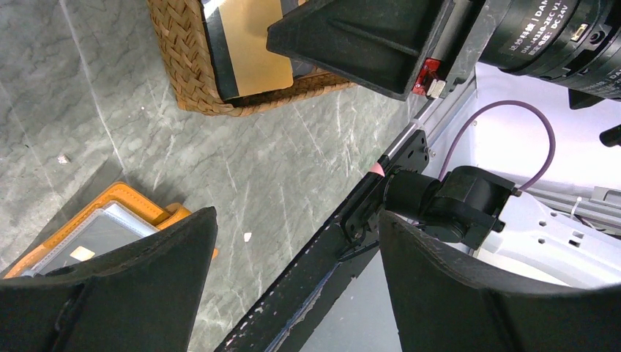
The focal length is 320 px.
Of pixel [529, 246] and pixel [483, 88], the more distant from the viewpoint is pixel [483, 88].
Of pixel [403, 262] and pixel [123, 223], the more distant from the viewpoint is pixel [123, 223].
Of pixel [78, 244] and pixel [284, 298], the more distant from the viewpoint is pixel [284, 298].
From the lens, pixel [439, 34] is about 15.1 cm away.
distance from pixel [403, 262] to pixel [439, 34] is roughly 11.1 cm
